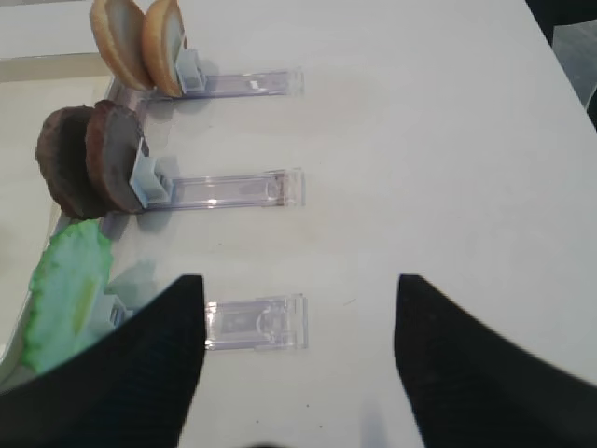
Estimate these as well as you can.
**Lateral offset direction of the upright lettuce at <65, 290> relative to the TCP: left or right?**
left

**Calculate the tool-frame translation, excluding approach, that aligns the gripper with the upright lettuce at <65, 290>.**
left: 135 millimeters, down: 73 millimeters

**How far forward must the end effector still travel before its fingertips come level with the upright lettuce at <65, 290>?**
approximately 126 millimeters

